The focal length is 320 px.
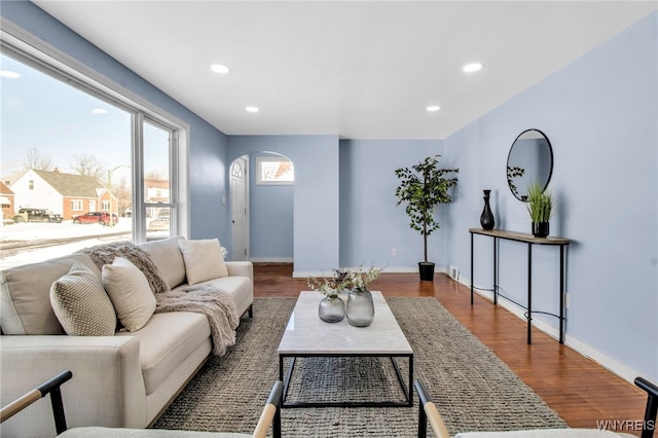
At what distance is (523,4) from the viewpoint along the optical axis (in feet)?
5.95

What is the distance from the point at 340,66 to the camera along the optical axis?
261cm

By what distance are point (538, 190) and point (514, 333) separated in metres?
1.29

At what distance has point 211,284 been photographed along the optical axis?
9.09ft

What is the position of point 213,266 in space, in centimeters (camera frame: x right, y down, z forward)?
(-111, 46, 302)

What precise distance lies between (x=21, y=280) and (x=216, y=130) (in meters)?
3.60

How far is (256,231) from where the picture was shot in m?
6.50

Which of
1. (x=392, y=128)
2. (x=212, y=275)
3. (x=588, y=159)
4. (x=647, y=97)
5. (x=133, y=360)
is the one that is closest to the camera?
(x=133, y=360)

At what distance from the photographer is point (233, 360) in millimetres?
2328

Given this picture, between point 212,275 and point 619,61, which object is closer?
point 619,61

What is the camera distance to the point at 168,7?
186 cm

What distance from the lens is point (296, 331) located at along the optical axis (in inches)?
78.3

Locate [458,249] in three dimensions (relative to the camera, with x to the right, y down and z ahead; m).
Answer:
(1.99, 0.47, 4.87)

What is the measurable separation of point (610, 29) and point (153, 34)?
10.0ft

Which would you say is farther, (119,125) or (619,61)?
(119,125)

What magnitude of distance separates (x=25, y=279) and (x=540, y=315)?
12.3 feet

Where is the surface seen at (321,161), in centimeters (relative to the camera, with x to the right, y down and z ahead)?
(-12, -91, 505)

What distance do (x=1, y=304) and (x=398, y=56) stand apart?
2.81m

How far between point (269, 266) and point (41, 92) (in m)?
4.40

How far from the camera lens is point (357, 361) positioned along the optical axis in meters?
2.31

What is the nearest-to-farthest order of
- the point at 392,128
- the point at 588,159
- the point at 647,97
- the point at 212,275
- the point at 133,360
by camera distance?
the point at 133,360 → the point at 647,97 → the point at 588,159 → the point at 212,275 → the point at 392,128

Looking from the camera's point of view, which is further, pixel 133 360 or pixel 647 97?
pixel 647 97

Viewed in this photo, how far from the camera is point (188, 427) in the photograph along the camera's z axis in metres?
1.62
